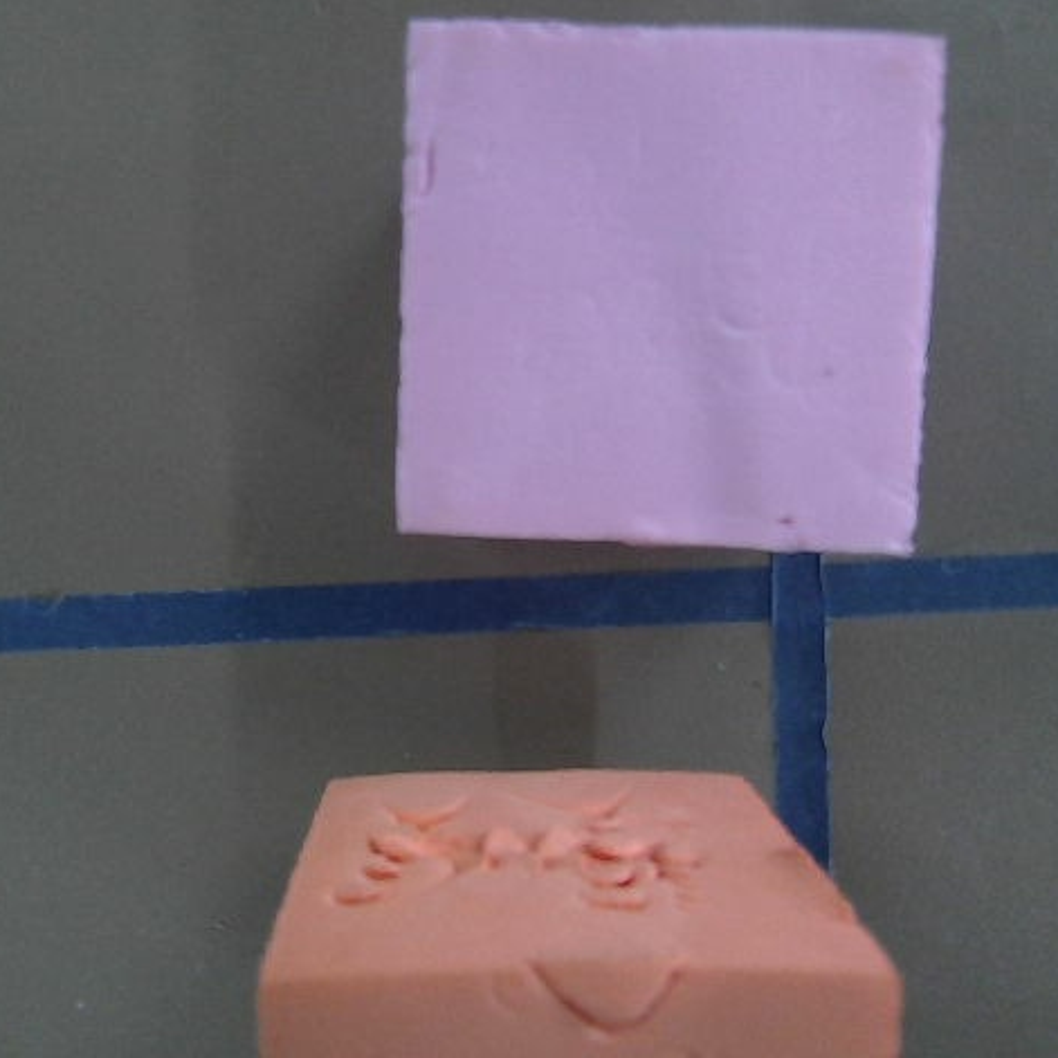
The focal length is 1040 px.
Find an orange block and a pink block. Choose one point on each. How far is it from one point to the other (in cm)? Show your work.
Orange block: pixel (567, 913), depth: about 11.3 cm
Pink block: pixel (670, 225), depth: about 12.1 cm
Difference in the image plane: about 7.8 cm
Depth difference = 12.1 - 11.3 = 0.8 cm
Straight-line distance = sqrt(difference in the image plane^2 + depth difference^2) = sqrt(7.8^2 + 0.8^2) = 7.8 cm
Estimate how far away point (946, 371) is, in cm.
18.2
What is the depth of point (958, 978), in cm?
19.1
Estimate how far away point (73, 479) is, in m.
0.18
